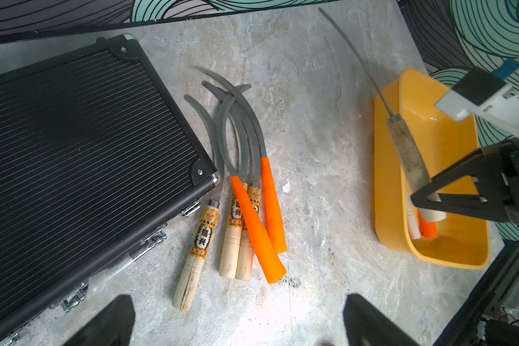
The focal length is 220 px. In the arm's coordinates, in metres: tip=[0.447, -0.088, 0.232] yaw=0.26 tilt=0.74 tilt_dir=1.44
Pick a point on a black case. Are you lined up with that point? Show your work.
Black case: at (71, 158)
Where the gripper would land if it went straight down: (186, 250)
Gap right in the picture ~ -0.125 m
Gap up in the picture ~ 0.094 m
Picture right, in the arm's axes = (cos(yaw), sin(yaw)) = (cos(0.26), sin(0.26)) = (0.966, 0.257)
Picture up, in the arm's axes = (-sin(yaw), cos(yaw)) = (-0.257, 0.966)
Move = gap right * picture right + gap up * picture up = -0.125 * (0.966, 0.257) + 0.094 * (-0.257, 0.966) = (-0.145, 0.059) m
Goal = tip + move = (0.447, -0.088) + (-0.145, 0.059) = (0.302, -0.029) m
Length of the move = sqrt((-0.145)**2 + 0.059**2) = 0.157 m
Lined up (within 0.02 m)? 0.157 >= 0.02, so no
